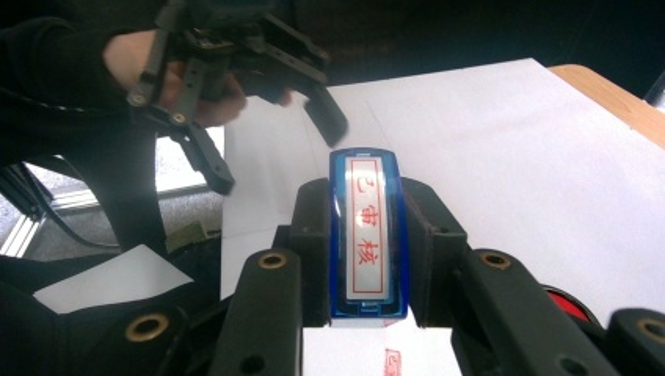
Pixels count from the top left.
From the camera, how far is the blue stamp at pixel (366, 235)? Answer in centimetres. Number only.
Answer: 8.2
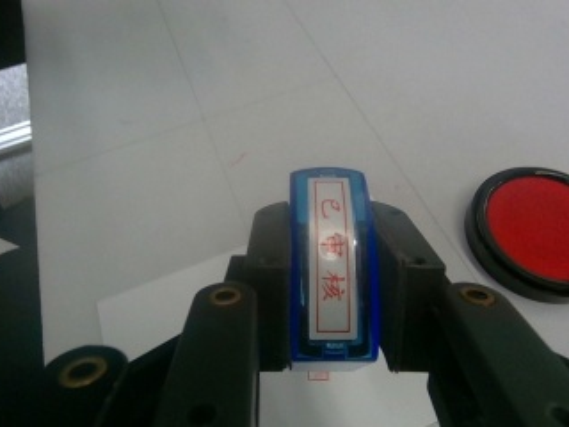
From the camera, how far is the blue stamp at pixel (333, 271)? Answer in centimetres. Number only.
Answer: 7.9
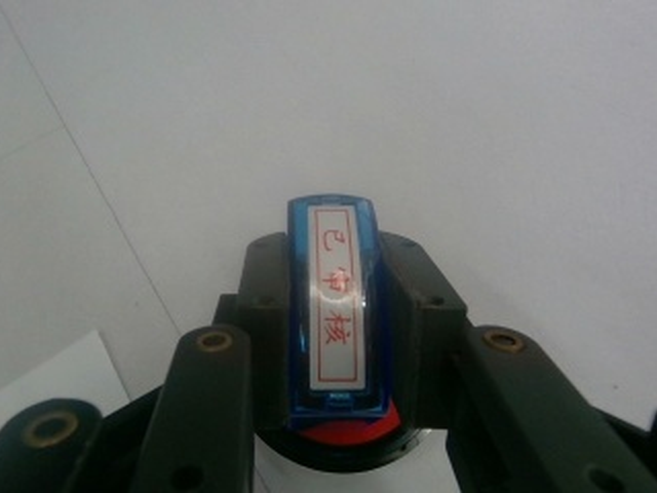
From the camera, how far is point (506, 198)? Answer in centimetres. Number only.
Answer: 17.7
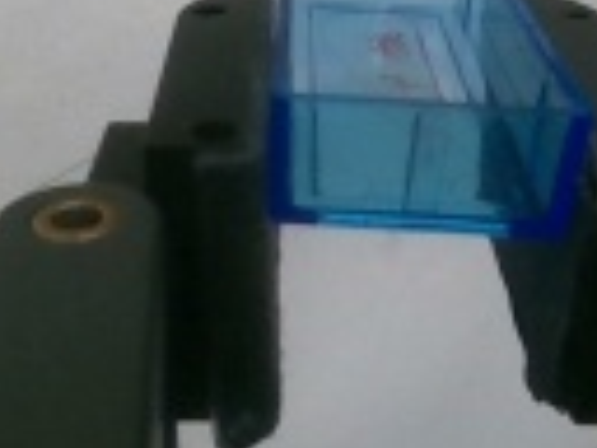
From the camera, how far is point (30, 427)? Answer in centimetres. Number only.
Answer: 6.0
